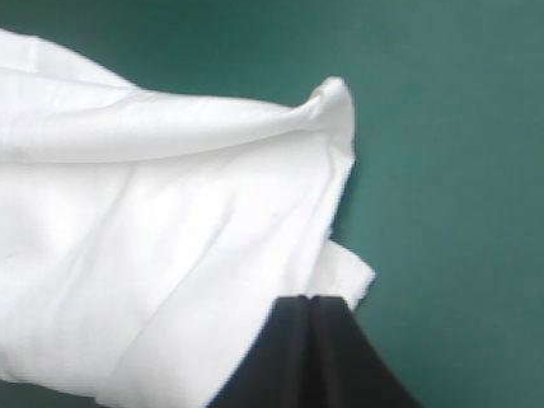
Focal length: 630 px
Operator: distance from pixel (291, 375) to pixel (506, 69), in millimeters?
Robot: About 266 millimeters.
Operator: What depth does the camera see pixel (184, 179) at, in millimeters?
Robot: 325 millimeters, roughly.
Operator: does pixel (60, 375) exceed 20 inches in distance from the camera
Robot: No.
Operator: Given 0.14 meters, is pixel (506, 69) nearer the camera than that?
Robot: No.
